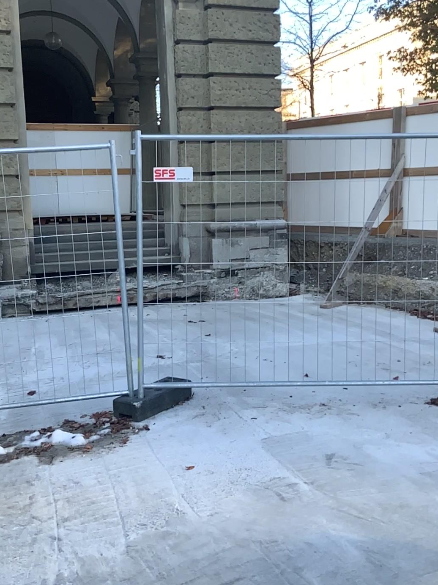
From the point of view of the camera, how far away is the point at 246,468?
3852 mm

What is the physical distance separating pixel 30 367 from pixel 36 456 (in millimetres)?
893

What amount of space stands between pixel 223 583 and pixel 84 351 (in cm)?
255

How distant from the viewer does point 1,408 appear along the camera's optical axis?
4890 millimetres

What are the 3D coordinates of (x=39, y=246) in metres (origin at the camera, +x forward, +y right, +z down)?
(4.71, -1.26, -0.33)

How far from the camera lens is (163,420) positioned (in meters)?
4.75

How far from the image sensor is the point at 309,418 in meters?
4.66

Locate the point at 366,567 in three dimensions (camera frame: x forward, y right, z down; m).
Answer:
(2.80, 0.60, 1.11)

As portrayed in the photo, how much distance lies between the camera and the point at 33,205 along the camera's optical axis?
4709mm

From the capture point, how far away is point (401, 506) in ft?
10.8

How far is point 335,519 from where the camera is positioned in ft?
10.5

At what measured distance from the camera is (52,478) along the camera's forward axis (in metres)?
3.89

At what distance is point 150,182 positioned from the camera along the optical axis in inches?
187

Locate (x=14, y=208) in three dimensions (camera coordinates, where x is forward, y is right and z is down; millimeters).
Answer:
(4686, -1433, -590)
